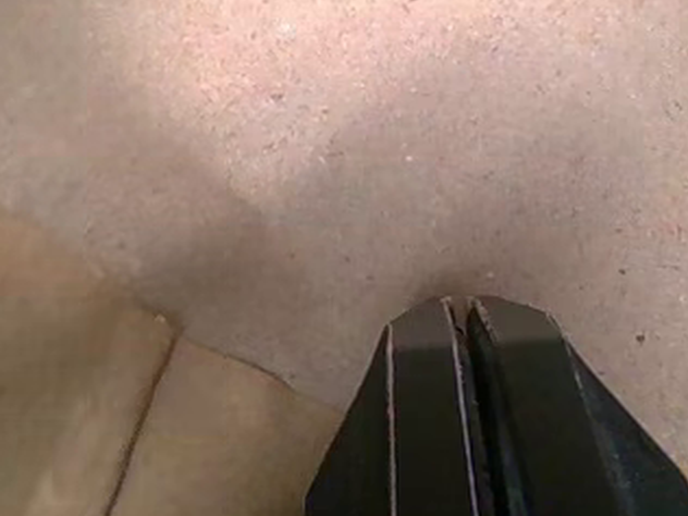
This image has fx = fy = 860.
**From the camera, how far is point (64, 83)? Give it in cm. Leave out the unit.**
11.0

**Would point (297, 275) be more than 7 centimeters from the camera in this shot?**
yes

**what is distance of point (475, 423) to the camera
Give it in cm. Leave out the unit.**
7.4

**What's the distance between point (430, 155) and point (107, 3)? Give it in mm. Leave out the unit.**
48

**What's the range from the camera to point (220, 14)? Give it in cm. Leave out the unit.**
11.7

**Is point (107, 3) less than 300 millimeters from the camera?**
yes

